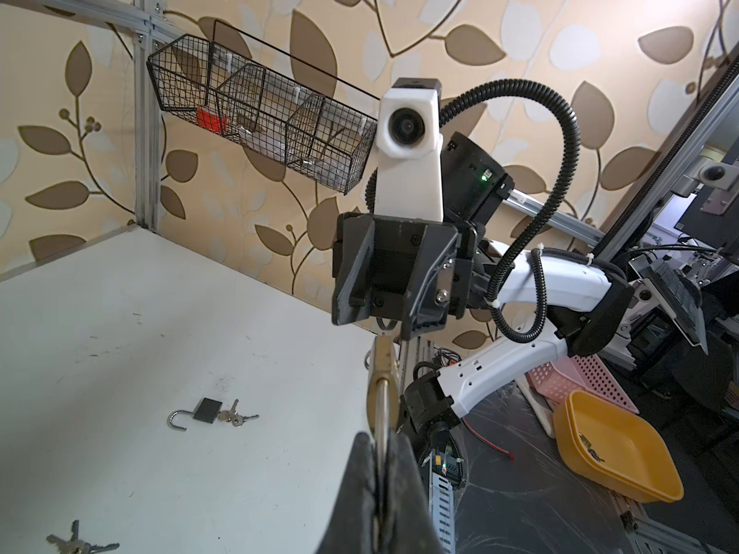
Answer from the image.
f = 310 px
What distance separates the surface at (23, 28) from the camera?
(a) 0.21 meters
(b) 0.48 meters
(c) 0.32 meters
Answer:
b
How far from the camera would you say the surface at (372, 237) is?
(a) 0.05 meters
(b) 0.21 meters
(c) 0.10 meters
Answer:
b
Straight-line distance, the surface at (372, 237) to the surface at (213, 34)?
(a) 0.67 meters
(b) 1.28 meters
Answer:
a
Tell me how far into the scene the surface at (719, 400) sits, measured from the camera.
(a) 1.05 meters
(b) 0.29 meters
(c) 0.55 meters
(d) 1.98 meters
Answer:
d
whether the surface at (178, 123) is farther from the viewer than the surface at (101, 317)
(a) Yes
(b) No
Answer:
a
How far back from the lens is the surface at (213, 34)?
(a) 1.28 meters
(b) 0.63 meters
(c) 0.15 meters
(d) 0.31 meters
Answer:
b
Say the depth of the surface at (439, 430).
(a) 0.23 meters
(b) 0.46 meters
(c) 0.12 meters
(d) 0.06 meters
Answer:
b
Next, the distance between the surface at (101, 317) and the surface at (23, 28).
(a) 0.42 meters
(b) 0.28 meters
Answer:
a
